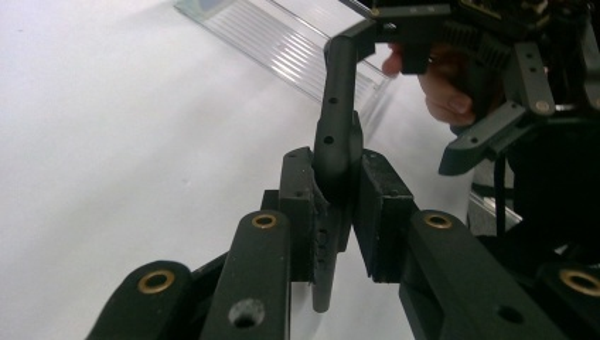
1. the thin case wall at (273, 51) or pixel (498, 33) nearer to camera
pixel (498, 33)
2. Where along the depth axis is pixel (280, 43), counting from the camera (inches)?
approx. 14.9 inches
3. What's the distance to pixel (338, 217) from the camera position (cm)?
approx. 10.1 centimeters
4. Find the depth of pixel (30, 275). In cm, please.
approx. 18.1 centimeters
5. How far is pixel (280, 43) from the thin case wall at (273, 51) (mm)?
approx. 22 millimeters
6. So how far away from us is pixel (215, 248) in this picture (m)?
approx. 0.226 meters
